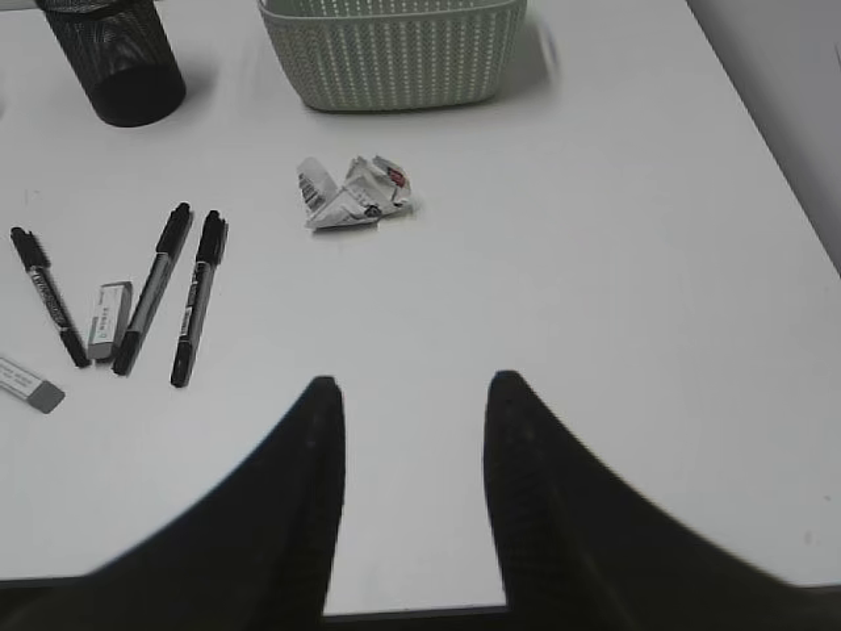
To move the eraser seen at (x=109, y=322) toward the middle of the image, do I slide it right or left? right
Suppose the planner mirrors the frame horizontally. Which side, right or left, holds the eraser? right
